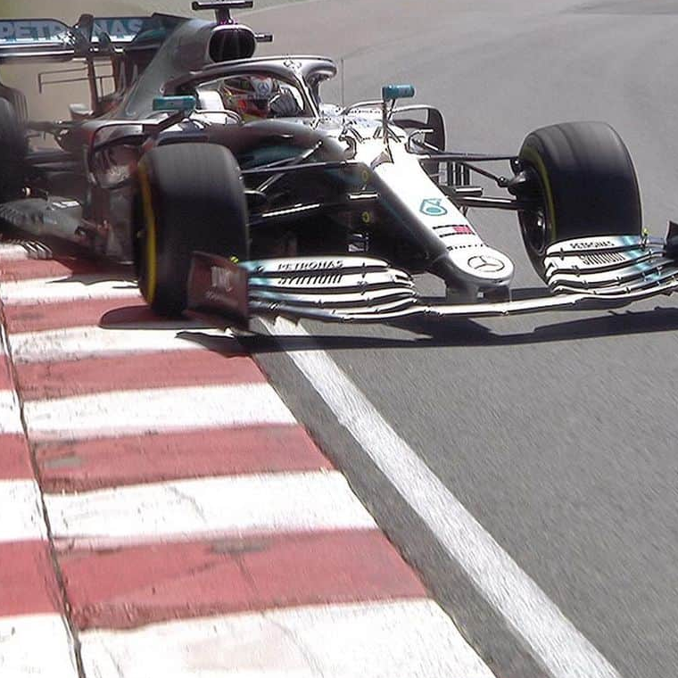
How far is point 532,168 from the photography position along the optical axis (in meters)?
7.10

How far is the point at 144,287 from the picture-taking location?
6631mm

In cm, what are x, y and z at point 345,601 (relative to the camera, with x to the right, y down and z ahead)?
(1, 59, 387)

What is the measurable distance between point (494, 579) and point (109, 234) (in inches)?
159

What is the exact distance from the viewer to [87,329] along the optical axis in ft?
21.2

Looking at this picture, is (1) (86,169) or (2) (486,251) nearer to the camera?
(2) (486,251)

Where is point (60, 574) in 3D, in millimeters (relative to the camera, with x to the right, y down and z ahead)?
(-646, 546, 4024)

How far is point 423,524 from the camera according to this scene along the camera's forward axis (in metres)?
4.36

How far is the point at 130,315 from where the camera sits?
6649mm

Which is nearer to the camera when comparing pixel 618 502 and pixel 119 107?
pixel 618 502

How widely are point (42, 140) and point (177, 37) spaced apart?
3.62 m

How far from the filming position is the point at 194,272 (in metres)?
6.25

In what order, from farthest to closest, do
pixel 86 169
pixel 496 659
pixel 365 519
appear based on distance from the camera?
pixel 86 169 > pixel 365 519 > pixel 496 659

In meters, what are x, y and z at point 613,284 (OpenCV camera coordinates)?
(1.01, -0.20, 6.39)

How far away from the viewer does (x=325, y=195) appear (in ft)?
22.6

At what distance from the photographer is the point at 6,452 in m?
4.94

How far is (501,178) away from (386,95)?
701 mm

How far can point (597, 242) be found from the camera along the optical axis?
666 cm

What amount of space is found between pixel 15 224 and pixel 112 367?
8.23 ft

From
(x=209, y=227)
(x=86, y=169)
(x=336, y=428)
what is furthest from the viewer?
(x=86, y=169)

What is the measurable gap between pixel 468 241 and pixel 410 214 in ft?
0.84

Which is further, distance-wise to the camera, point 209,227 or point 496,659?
point 209,227

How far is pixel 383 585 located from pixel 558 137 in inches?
134
